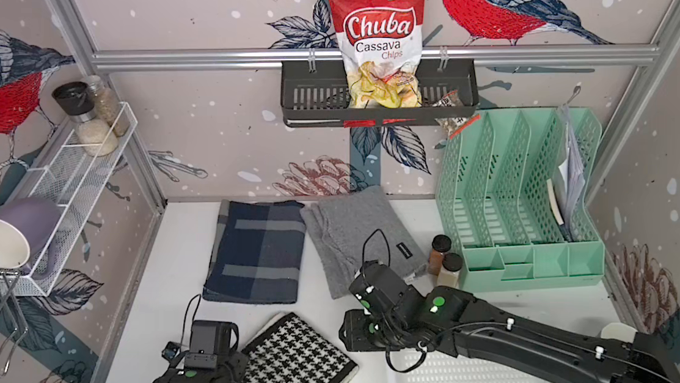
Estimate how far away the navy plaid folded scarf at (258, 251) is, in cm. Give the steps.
Opposite edges: (213, 247), (303, 255)
Real size: about 22.7 cm
Size in pixels = sqrt((303 - 213)^2 + (255 - 247)^2) = 90 px
Focal length: about 440 px
Depth = focal length * real size / size in pixels = 440 * 22.7 / 90 = 111.0 cm
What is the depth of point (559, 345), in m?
0.49
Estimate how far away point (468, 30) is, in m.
0.95
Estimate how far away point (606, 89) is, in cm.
106.3
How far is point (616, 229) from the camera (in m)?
1.13
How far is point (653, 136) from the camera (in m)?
0.98
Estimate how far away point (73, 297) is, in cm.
92.0
